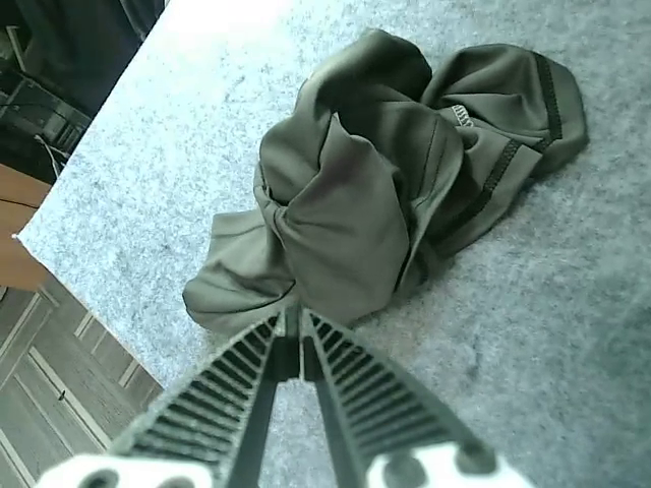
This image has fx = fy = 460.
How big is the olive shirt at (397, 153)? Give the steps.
Physical span ≈ 25.4 cm
Edges: (200, 323), (520, 48)
Apparent span = √((520 − 200)² + (323 − 48)²) = 422 px
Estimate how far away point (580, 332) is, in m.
0.23
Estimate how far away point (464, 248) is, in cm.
26.5
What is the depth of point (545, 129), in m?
0.26
